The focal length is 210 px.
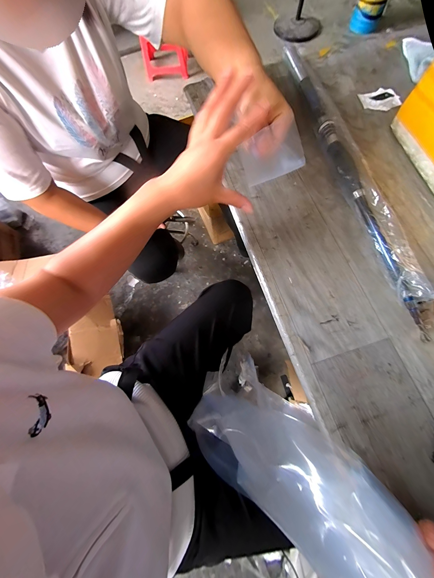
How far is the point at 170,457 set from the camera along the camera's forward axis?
35.0cm

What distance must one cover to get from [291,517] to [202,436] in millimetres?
210

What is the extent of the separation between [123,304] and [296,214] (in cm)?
98.7

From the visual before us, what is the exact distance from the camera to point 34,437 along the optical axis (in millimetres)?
192

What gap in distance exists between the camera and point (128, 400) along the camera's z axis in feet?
1.192

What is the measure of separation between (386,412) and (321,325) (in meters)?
0.126

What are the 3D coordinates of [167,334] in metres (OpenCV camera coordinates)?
(-0.119, 0.110, 0.513)

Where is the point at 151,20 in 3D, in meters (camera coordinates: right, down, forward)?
(-0.112, -0.464, 0.368)

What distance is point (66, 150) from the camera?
1.478 ft

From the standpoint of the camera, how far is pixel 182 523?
13.55 inches

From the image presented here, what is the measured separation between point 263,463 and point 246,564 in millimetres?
870

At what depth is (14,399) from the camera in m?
0.187

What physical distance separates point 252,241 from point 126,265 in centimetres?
20.3

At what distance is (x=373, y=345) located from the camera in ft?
0.955

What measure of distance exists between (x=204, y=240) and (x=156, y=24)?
33.14 inches

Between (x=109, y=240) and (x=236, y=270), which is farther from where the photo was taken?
(x=236, y=270)

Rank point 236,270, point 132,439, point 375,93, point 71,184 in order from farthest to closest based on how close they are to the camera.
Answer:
point 236,270 → point 71,184 → point 375,93 → point 132,439

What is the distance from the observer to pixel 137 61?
1.581m

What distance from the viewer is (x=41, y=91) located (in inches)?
14.42

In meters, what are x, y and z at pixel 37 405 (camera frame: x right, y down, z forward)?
(-0.169, 0.110, 0.200)

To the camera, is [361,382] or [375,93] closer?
[361,382]

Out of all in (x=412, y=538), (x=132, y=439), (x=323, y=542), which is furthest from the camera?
(x=132, y=439)

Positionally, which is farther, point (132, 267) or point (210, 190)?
point (132, 267)
